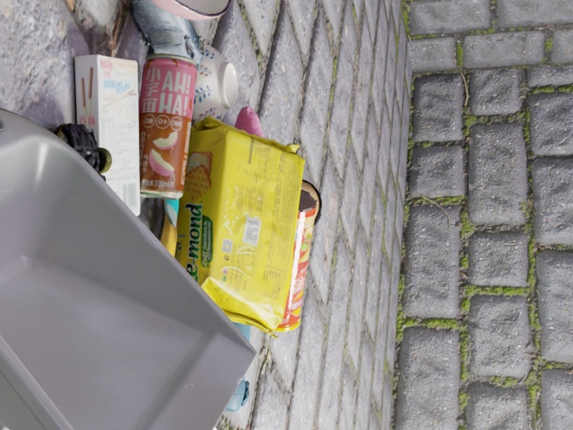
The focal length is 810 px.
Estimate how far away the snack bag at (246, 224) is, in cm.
95.7
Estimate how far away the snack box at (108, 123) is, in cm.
78.1
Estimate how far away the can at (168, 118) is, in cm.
85.0
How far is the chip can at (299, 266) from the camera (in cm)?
121.2
